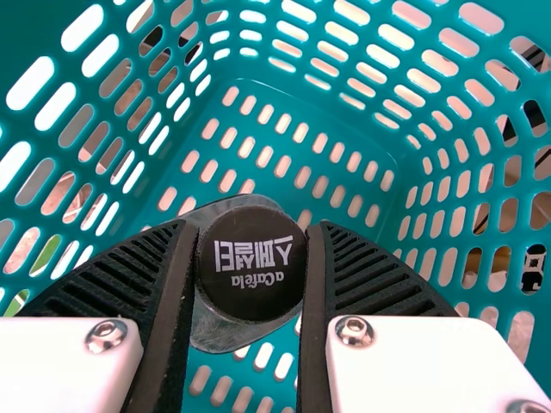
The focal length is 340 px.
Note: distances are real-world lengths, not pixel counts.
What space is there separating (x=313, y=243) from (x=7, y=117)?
0.13 metres

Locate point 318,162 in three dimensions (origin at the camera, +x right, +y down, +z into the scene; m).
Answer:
(0.040, -0.036, 0.307)

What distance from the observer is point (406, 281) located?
0.09 meters

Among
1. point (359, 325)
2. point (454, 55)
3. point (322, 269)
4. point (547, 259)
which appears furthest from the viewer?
point (454, 55)

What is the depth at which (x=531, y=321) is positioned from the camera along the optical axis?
150mm

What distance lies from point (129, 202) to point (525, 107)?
0.28 meters

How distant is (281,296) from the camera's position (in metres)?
0.11

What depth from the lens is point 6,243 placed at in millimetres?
163

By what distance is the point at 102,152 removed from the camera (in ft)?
0.66

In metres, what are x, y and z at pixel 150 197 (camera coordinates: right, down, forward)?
(-0.103, -0.003, 0.276)

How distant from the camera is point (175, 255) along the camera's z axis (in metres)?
0.10

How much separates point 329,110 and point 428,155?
0.10 metres

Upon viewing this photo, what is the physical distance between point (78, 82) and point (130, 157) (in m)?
0.08

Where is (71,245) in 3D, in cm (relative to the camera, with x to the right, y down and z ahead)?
(-13.2, 2.9, 21.6)

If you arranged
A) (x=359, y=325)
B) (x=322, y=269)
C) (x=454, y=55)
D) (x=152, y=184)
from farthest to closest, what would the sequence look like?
1. (x=152, y=184)
2. (x=454, y=55)
3. (x=322, y=269)
4. (x=359, y=325)

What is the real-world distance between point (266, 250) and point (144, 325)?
1.92 inches

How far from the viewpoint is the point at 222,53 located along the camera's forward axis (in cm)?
27.8

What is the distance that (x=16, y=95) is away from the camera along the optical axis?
0.438 feet

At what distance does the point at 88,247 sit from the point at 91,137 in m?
0.08

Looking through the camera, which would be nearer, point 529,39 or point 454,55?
point 529,39

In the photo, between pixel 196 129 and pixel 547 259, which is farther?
pixel 196 129

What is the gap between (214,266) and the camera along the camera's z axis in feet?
0.36
